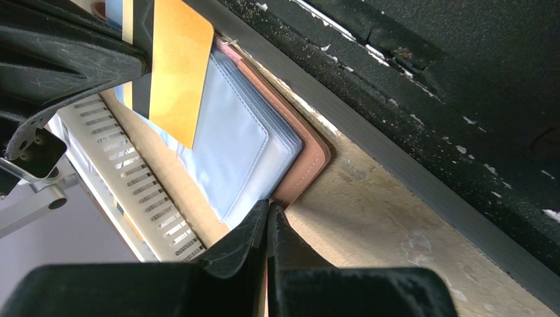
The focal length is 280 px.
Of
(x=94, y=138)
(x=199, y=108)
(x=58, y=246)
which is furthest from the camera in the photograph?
(x=58, y=246)

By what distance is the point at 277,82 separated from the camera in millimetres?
119

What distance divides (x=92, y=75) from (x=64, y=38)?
0.071 feet

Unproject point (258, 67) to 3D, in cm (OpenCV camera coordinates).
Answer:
(-1.1, -4.0, 12.2)

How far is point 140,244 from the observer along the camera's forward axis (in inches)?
12.72

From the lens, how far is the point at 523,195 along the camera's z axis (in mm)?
74

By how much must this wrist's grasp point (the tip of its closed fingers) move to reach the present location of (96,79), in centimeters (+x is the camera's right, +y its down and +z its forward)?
(-9.6, -6.9, 0.8)

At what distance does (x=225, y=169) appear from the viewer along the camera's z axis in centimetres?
15.3

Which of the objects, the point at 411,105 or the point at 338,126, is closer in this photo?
the point at 411,105

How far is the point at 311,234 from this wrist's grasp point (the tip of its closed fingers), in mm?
27

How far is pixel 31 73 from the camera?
0.151 meters

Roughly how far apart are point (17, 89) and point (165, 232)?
151mm

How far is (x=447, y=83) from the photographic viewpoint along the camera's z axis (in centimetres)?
7.4

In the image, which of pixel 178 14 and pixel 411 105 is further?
pixel 178 14

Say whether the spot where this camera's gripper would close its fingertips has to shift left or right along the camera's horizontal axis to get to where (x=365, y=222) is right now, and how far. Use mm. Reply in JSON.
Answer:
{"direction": "right", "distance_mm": 43}

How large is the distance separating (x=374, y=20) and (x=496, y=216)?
0.082 meters

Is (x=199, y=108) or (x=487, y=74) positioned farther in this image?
(x=199, y=108)

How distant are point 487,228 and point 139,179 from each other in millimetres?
266

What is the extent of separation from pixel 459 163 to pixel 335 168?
45 millimetres

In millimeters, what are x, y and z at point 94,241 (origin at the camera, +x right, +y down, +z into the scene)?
(-403, 170, 594)

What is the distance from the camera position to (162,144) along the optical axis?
0.231 meters

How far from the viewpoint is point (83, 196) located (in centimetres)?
58.8

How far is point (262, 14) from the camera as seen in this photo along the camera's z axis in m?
0.127

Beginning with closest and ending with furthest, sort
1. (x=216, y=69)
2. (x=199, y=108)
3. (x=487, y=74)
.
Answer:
(x=487, y=74) < (x=216, y=69) < (x=199, y=108)

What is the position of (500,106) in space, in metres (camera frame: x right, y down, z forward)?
(0.053, -0.013, 0.069)

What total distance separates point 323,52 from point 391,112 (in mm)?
37

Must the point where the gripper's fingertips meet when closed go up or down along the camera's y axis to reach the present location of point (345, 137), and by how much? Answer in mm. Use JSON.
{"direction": "up", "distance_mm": 33}
